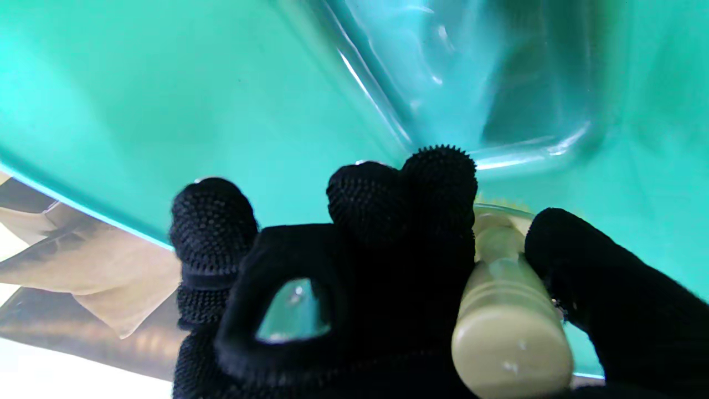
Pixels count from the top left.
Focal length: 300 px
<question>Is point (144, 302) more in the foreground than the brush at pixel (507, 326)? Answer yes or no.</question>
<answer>No</answer>
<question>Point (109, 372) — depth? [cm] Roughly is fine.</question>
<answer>Close to 33 centimetres.</answer>
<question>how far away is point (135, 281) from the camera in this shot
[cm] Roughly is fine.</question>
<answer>Close to 36 centimetres.</answer>
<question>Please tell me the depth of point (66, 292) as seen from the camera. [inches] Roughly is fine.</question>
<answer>Roughly 14 inches from the viewpoint.</answer>
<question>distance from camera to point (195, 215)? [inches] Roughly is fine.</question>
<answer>3 inches, roughly.</answer>
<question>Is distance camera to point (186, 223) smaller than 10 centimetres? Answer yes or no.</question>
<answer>Yes</answer>
